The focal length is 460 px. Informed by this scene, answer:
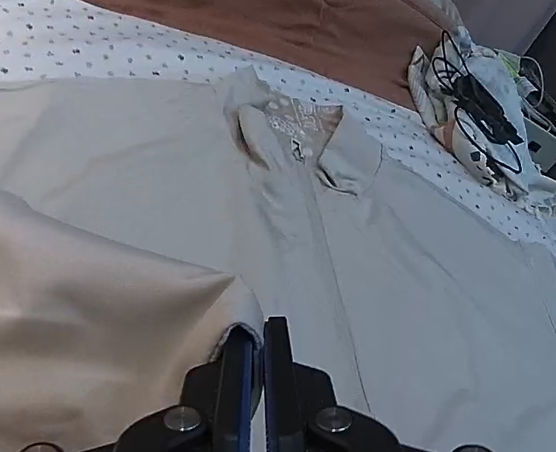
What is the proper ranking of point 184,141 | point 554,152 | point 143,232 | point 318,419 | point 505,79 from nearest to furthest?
point 318,419
point 143,232
point 184,141
point 505,79
point 554,152

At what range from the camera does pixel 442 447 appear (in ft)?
0.914

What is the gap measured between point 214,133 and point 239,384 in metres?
0.328

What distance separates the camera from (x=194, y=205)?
1.071 feet

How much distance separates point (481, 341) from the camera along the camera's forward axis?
1.234 feet

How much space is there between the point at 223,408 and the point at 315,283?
254 mm

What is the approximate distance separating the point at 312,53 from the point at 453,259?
356 mm

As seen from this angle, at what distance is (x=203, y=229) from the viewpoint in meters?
0.315

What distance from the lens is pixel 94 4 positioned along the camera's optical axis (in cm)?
46.5

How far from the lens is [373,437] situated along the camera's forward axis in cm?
7.2

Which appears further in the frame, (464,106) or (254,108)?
(464,106)

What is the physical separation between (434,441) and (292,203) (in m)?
0.220

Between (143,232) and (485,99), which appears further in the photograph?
(485,99)

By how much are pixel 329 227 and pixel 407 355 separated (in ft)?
0.412

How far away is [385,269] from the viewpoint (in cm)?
38.2

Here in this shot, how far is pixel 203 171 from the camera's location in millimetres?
355

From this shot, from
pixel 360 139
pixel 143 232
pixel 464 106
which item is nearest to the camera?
pixel 143 232

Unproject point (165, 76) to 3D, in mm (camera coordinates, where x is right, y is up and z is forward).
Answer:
(-113, 152, 438)

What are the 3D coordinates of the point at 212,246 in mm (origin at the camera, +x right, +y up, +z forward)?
(-44, -14, 309)

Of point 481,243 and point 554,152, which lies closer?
point 481,243

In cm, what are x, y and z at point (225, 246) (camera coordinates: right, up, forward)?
(-3.6, -1.4, 31.4)

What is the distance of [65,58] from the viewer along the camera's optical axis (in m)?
0.380

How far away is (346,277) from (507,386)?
0.594 feet
